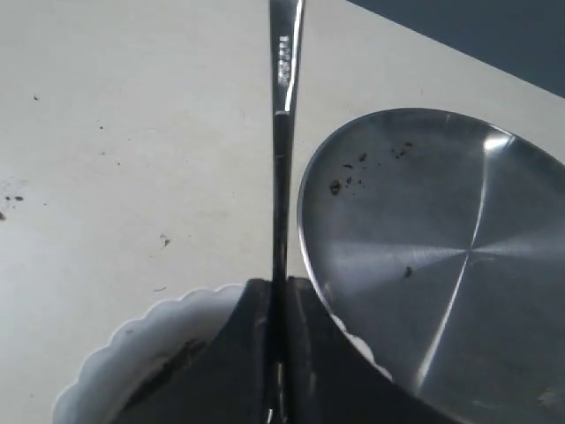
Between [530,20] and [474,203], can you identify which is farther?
[530,20]

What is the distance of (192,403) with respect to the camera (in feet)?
0.21

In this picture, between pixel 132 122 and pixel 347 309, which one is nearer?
pixel 347 309

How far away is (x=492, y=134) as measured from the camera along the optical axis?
1.233 ft

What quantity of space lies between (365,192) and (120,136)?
0.609 feet

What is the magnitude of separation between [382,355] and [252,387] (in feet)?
0.69

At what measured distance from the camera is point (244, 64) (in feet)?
1.28

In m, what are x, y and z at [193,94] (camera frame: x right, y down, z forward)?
(-0.072, -0.082, 0.357)

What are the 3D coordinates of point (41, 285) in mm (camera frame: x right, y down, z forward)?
(-135, 51, 246)

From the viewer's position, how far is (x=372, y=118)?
1.182 feet

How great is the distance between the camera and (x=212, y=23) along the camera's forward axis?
1.368 feet

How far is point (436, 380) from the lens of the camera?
25.6 centimetres

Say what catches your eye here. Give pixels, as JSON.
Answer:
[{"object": "small stamped imprint", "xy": [285, 55]}, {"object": "spoon", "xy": [279, 150]}]

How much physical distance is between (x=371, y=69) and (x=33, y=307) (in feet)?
1.12

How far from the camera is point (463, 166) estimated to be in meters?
0.36

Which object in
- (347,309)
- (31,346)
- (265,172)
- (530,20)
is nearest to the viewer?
(31,346)

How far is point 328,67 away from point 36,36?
25.2cm

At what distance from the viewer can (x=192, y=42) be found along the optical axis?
395 mm
